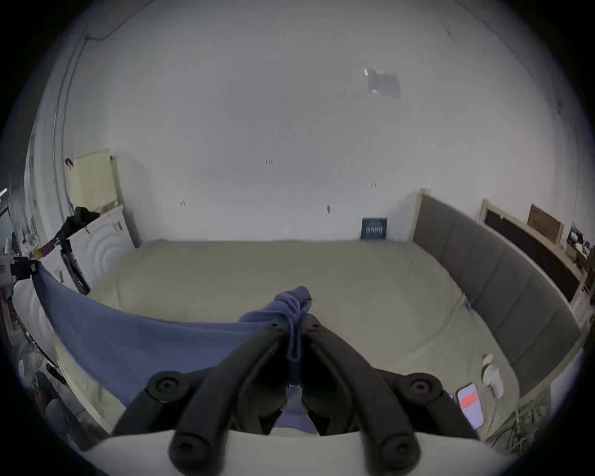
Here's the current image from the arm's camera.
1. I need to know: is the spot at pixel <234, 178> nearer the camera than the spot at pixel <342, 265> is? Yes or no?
No.
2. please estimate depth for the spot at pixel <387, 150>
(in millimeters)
871
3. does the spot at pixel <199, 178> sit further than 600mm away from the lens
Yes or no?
Yes.
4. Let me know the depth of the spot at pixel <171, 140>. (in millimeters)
819
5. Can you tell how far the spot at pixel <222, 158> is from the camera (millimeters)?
907
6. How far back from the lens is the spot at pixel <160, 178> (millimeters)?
941
